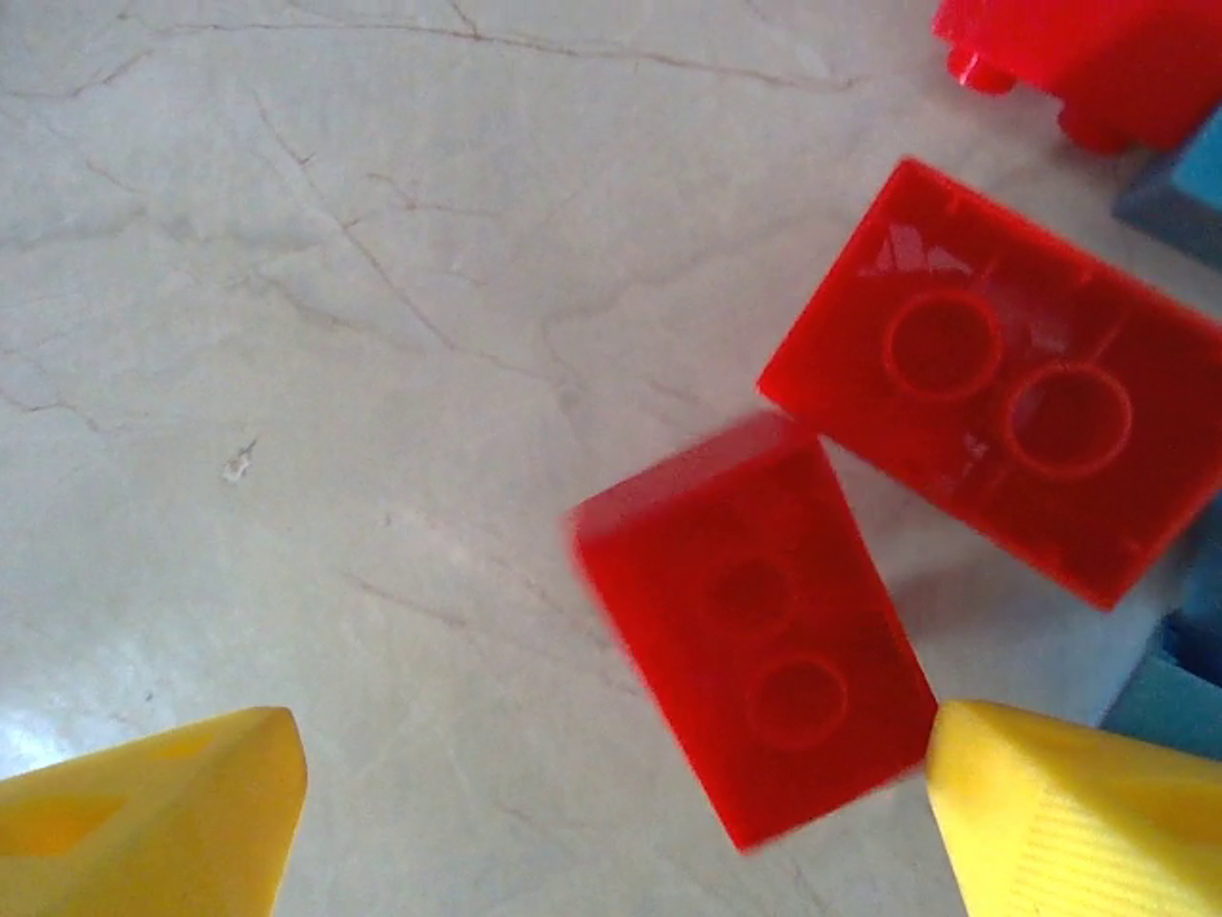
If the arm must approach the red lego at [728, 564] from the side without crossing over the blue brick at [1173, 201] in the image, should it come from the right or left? left
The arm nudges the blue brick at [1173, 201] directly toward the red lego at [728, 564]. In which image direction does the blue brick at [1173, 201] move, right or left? left
